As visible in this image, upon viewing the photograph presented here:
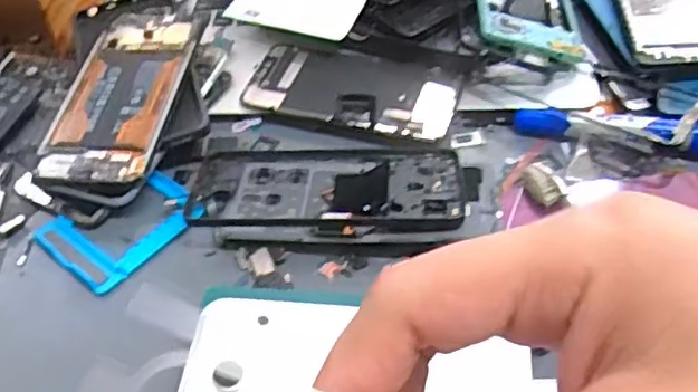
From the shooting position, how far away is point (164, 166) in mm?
447

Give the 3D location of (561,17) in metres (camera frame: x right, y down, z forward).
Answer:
(0.157, -0.132, 0.514)

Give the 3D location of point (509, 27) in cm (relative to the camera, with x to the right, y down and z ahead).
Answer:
(11.0, -11.5, 47.5)

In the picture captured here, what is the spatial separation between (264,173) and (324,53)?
0.116m

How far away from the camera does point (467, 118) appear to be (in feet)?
1.528

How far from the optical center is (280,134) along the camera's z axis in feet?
1.526

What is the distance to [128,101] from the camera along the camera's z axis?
1.442 feet

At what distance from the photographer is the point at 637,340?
13.1cm

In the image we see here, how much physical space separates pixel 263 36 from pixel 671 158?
296 millimetres

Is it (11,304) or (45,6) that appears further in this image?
(45,6)

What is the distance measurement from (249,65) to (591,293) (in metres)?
0.398

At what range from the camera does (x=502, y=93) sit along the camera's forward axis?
0.470 metres

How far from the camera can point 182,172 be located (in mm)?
444

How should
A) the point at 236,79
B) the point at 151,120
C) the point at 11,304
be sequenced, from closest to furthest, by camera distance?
the point at 11,304
the point at 151,120
the point at 236,79

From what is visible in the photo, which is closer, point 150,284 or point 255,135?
point 150,284

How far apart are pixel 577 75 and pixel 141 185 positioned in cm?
30.4

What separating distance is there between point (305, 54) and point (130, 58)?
0.405 ft

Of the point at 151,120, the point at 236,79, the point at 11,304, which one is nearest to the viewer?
the point at 11,304

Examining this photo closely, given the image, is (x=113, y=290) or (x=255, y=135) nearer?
(x=113, y=290)

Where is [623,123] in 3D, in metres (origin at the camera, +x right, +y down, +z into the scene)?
(0.173, -0.045, 0.434)

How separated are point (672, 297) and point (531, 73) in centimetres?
37.4

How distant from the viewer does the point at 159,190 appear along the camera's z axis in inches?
16.84

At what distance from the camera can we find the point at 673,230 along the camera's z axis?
0.447ft
